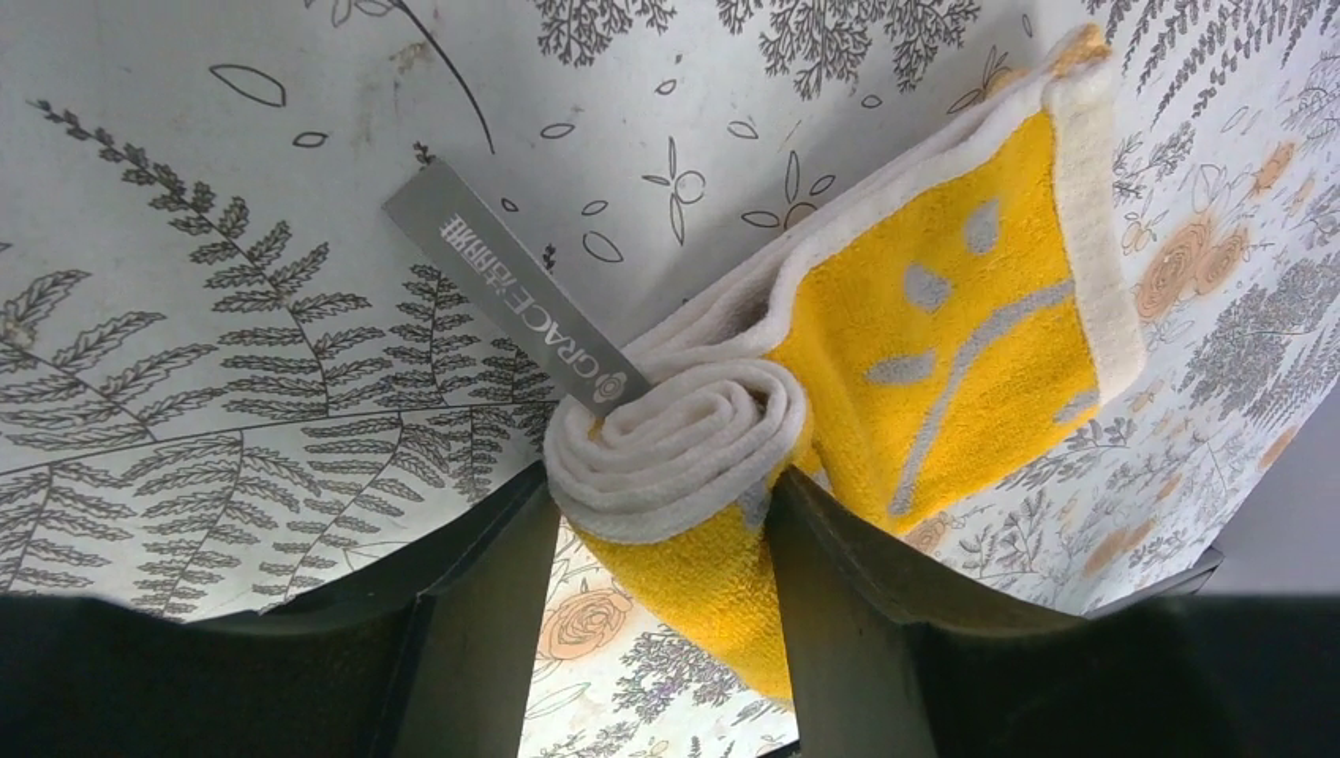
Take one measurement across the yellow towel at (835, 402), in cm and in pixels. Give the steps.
Real size ≈ 14.4 cm
Edges: (632, 591), (1110, 148)
Apparent size = sqrt((1110 - 632)^2 + (591 - 148)^2) = 652 px
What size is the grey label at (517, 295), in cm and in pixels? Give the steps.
Real size ≈ 5.4 cm
Edges: (409, 182), (620, 403)
Apparent size = sqrt((620 - 409)^2 + (403 - 182)^2) = 306 px
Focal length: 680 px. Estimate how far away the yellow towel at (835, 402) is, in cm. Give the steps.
Distance = focal length * real size / apparent size = 680 * 14.4 / 652 = 15.0 cm
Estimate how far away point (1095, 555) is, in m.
0.41
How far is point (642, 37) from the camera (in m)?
0.11
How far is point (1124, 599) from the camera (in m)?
0.50
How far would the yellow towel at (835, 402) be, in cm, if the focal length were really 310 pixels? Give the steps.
Distance = focal length * real size / apparent size = 310 * 14.4 / 652 = 6.8 cm
